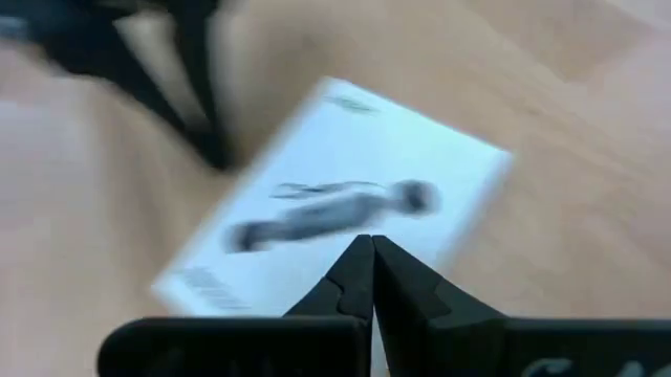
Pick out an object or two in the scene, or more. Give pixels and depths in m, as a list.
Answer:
- white box (336, 199): 0.150 m

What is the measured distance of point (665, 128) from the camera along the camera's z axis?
5.32 inches

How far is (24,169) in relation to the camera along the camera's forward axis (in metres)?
0.199

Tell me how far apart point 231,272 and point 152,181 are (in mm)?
71

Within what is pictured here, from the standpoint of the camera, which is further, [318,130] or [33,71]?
[33,71]

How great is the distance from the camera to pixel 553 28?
167 mm

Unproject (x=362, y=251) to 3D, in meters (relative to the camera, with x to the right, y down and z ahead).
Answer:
(0.007, 0.017, 0.090)

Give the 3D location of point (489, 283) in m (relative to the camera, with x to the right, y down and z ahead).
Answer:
(0.056, 0.034, 0.123)

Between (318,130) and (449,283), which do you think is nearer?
(449,283)

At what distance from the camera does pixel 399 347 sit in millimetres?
73

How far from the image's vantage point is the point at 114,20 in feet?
0.395

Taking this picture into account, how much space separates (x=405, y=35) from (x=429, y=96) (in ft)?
0.148

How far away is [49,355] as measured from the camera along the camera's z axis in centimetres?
14.5

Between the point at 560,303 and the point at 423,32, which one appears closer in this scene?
the point at 560,303

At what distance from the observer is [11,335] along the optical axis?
15.3cm

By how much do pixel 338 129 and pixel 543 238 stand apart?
3.89 inches

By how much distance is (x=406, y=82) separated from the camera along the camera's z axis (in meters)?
0.171

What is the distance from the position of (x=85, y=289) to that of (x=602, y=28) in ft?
0.900
